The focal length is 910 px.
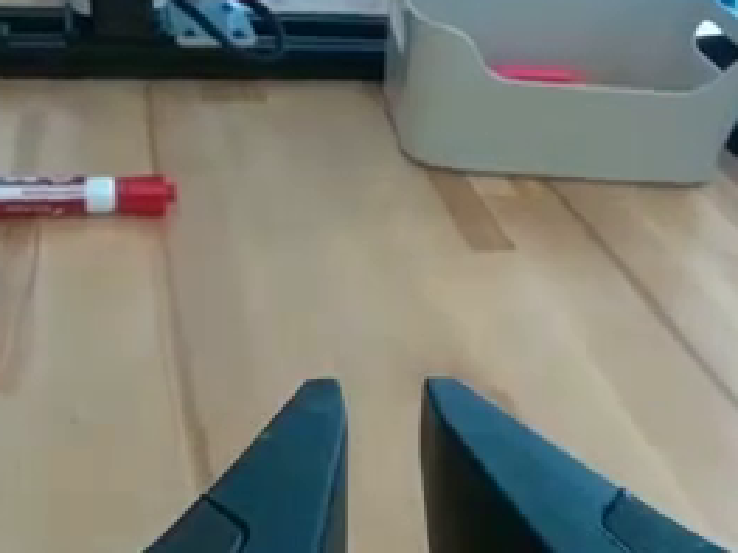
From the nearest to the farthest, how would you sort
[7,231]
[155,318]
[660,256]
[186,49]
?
[155,318], [7,231], [660,256], [186,49]

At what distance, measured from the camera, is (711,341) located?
15.85 inches

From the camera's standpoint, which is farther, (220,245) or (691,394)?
(220,245)

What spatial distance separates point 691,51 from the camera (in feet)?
1.906

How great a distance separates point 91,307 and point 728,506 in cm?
24.8

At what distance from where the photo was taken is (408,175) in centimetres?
49.6

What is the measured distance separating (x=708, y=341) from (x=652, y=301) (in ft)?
0.103

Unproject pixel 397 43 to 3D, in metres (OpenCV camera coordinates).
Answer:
(0.015, -0.134, 0.526)

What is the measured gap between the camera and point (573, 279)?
42.9cm

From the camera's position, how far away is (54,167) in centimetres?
45.2

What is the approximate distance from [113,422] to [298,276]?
0.118 m

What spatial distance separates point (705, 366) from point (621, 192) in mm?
151

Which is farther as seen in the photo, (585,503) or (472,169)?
(472,169)

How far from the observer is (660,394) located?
0.366 metres

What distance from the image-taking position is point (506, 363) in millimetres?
370

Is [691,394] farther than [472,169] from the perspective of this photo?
No

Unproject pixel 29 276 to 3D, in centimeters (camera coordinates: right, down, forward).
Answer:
(-14.3, 0.0, 37.5)

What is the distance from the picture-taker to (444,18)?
57.4 centimetres

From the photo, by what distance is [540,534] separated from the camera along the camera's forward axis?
0.231 feet

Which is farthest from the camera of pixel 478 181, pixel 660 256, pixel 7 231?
pixel 478 181

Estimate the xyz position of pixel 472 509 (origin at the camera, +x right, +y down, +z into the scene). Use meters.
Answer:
(0.010, 0.022, 0.086)

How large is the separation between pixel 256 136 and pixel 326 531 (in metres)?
0.457

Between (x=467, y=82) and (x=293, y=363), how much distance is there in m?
0.196
